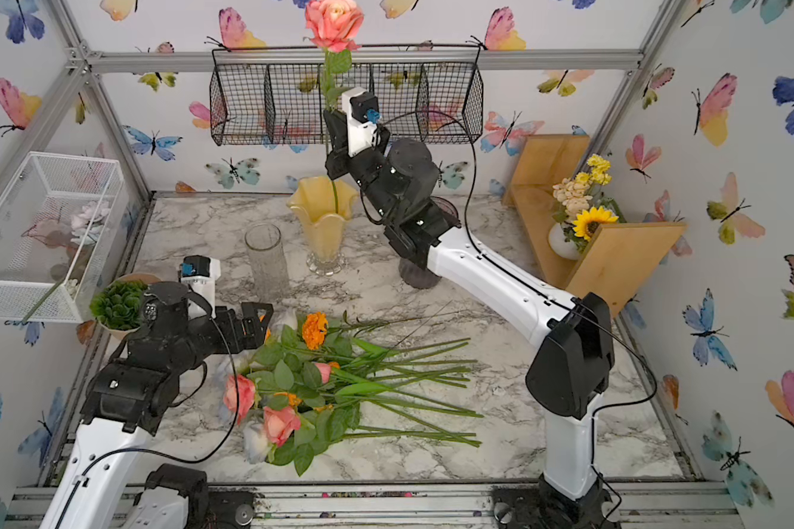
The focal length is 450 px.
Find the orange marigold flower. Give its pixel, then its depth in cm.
(315, 326), 88.0 cm
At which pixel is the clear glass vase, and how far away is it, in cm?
(263, 240), 95.5 cm
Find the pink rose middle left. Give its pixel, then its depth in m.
(241, 392), 0.768 m
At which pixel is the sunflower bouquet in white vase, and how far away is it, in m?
(579, 214), 0.836 m
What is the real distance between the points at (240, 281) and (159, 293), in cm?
51.2
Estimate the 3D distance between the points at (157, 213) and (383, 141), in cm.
75.5
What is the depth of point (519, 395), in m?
0.886
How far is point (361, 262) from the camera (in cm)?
109.5
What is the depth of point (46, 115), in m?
0.822
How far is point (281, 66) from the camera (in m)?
0.946
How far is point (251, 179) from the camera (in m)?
1.234
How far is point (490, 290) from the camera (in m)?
0.552
